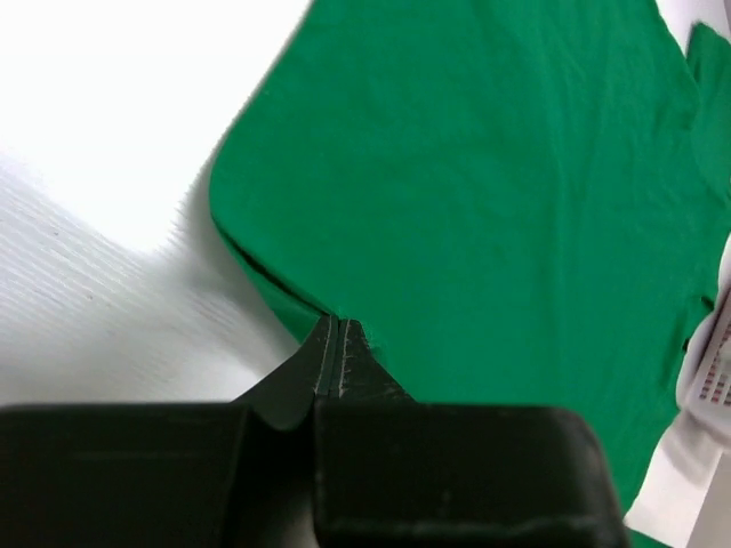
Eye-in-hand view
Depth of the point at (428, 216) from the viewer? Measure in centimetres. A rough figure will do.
28 centimetres
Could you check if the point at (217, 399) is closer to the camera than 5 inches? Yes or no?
no
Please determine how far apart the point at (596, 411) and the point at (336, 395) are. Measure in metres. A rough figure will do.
0.45 metres
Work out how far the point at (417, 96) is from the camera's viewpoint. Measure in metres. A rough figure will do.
0.26 metres
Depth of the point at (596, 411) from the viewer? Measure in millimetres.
449 millimetres
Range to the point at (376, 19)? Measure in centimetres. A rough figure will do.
23 centimetres
